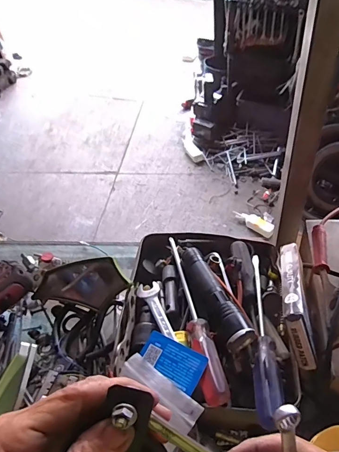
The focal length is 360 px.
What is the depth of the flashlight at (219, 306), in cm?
41.9
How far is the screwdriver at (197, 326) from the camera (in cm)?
40.7
